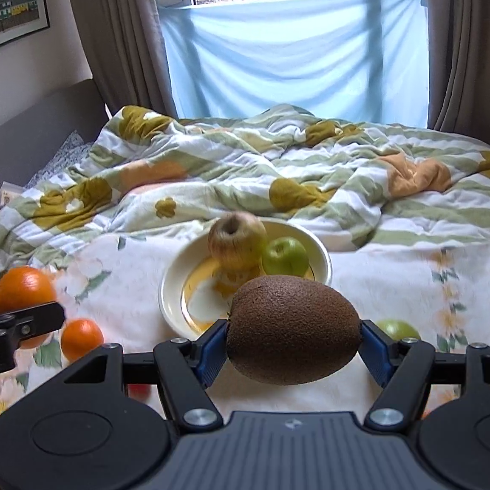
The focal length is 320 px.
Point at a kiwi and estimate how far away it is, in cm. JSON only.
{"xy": [293, 329], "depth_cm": 11.2}
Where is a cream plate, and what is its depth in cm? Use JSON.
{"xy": [194, 294], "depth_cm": 37.1}
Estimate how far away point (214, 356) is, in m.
0.105
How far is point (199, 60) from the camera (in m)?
1.394
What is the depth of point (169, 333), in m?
0.336
